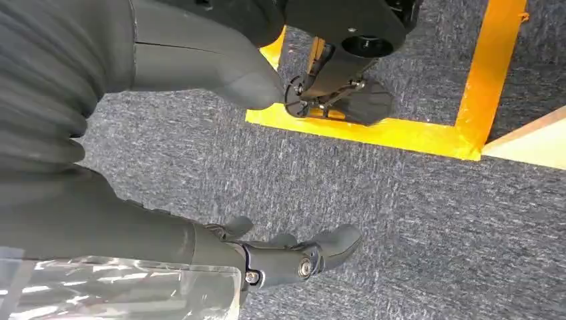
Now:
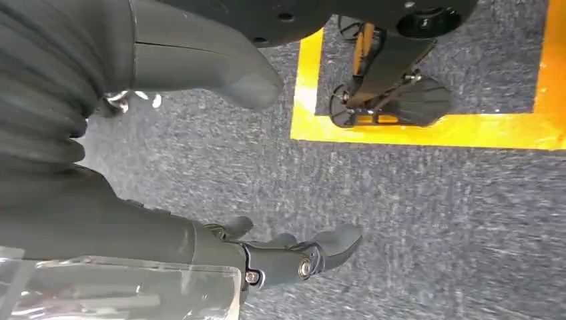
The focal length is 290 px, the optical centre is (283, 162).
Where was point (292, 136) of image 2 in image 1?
[246, 118]
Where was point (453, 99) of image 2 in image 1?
[394, 104]
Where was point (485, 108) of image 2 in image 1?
[419, 116]
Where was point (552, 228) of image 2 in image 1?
[453, 223]
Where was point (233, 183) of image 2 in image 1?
[183, 158]
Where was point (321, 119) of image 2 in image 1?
[276, 106]
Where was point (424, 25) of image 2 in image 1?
[366, 45]
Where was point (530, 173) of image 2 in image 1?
[445, 177]
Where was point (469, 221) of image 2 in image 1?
[392, 213]
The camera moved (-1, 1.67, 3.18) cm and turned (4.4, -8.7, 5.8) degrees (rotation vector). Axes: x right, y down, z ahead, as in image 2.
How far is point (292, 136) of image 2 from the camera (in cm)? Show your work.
Same point in image 1: (246, 118)
Lens distortion: small
With the camera's turn undone = (246, 118) rotated by (-4.4, 8.7, -5.8) degrees = (287, 143)
Shift in y = 143 - 136 = 7 px, too small to triangulate
Estimated depth ≈ 76.2 cm
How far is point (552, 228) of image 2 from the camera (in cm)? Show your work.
Same point in image 1: (453, 223)
Lens distortion: small
With the camera's turn undone = (453, 223) rotated by (-4.4, 8.7, -5.8) degrees = (530, 233)
Shift in x = 530 - 552 = -22 px
Pixels from centre = 530 - 283 = 247 px
Depth = (focal length · move right - pixels from centre · move ahead) / shift = (290 · (-1) - 247 · 3.18) / (-22) = (-290 - 785.46) / (-22) = -1075.46 / (-22) = 48.9 cm
